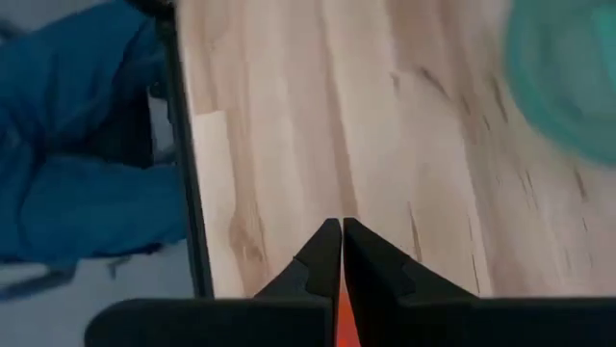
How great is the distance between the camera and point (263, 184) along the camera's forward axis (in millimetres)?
273

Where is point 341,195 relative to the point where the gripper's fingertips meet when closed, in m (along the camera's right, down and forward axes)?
(0.016, -0.003, 0.148)

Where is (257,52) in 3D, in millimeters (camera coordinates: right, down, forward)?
(-46, -110, 277)

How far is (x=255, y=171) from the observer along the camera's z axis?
10.82 inches

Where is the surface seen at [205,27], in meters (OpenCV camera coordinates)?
(-0.097, -0.139, 0.290)

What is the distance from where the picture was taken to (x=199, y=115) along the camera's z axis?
289 millimetres

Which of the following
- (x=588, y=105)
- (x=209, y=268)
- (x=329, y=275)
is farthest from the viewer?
(x=209, y=268)

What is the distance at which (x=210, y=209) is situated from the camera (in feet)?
0.93

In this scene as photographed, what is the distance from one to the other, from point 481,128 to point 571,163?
0.06 m

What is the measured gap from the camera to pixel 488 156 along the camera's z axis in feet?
0.76

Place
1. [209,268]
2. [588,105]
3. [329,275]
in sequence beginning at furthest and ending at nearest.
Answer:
[209,268]
[588,105]
[329,275]

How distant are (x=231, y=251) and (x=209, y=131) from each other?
0.11m

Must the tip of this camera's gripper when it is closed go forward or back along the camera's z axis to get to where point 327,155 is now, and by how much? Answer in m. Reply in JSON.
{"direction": "forward", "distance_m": 0.151}

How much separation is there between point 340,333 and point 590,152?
228 mm

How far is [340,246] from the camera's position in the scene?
8.5cm

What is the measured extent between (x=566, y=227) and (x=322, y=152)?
185 millimetres

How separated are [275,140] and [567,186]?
0.22 m

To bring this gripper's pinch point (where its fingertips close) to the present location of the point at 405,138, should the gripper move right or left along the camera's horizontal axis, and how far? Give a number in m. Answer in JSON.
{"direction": "right", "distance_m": 0.066}

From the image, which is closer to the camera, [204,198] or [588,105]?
[588,105]

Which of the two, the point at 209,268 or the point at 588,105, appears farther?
the point at 209,268

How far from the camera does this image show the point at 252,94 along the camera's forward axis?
0.910 feet

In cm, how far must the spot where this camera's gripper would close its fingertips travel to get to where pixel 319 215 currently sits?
15.2

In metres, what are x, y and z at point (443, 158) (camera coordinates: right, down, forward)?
(0.103, -0.014, 0.240)

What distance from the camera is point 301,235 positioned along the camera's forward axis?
10.38 inches

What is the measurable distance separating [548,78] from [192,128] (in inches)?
11.42

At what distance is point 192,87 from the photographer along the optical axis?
11.47 inches

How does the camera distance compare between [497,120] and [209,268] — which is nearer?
[497,120]
